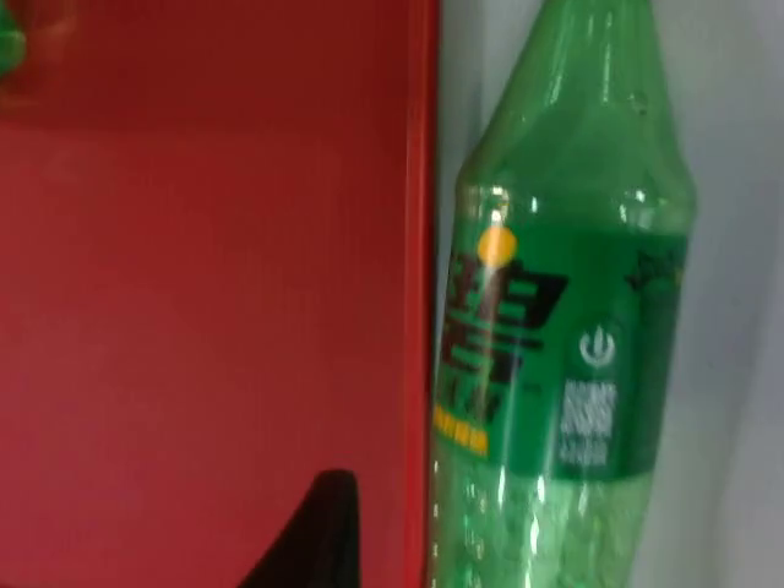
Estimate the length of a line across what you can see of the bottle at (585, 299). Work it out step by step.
True size ≈ 5.8 cm
Edge pixels: (448, 283), (678, 310)
Size in pixels = √((678 − 448)² + (310 − 283)²) = 232 px
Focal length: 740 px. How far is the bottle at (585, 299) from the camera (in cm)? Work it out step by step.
Distance = focal length × true size / size in pixels = 740 × 5.8 / 232 = 18.5 cm
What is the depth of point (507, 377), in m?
0.185
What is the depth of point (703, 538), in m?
0.235
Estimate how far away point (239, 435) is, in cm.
26.1
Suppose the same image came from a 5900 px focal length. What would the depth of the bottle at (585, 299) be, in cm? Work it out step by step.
Distance = focal length × true size / size in pixels = 5900 × 5.8 / 232 = 147.5 cm
